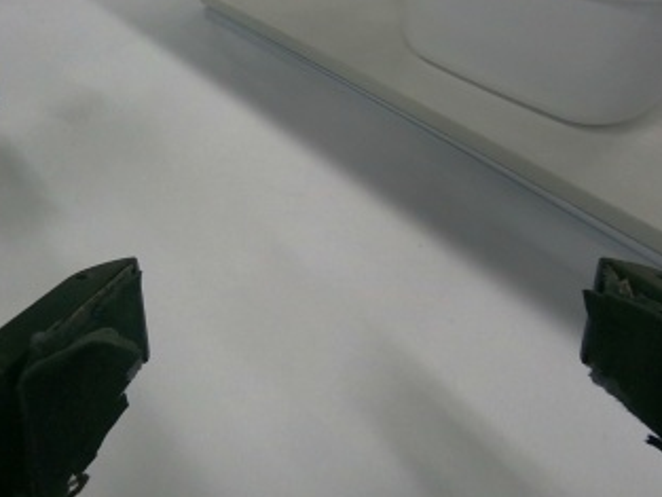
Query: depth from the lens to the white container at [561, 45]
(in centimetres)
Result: 16.4 cm
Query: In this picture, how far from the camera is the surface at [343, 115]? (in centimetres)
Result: 23.0 cm
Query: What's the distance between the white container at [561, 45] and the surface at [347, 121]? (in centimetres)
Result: 9.8 cm
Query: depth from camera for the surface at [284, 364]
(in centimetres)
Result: 16.2 cm
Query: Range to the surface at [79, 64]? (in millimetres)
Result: 284 mm
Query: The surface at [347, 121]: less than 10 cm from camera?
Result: no
